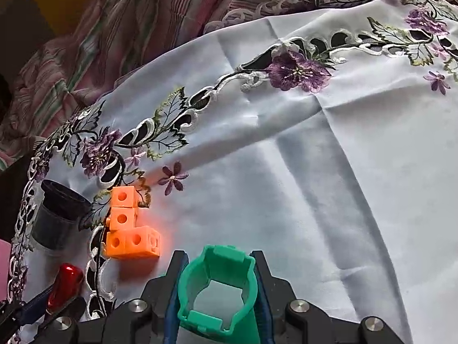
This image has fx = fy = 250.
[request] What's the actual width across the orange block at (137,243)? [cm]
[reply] I'd estimate 2.3 cm.
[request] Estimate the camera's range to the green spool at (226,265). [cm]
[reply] It's roughly 10.7 cm from the lens.
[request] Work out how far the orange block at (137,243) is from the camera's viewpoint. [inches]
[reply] Looks like 7.2 in.
